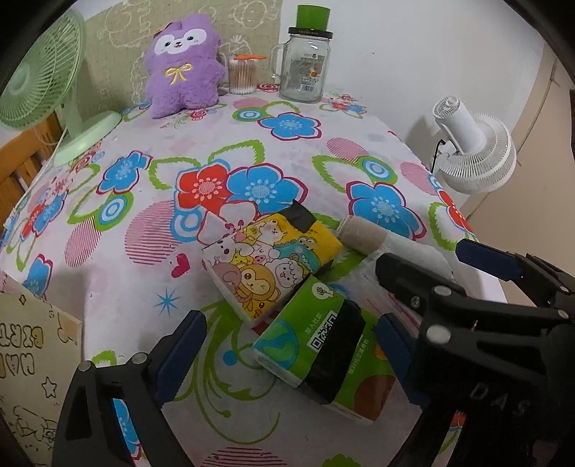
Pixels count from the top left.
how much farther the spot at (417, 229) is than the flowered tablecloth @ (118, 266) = 1.9 in.
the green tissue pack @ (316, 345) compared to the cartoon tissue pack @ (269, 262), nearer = The green tissue pack.
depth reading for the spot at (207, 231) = 6.1 in.
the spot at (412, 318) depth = 4.7 in.
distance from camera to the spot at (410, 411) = 3.9 in.
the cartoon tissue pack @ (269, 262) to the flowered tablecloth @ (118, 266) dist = 4.8 in.
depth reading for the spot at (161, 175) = 7.4 in.
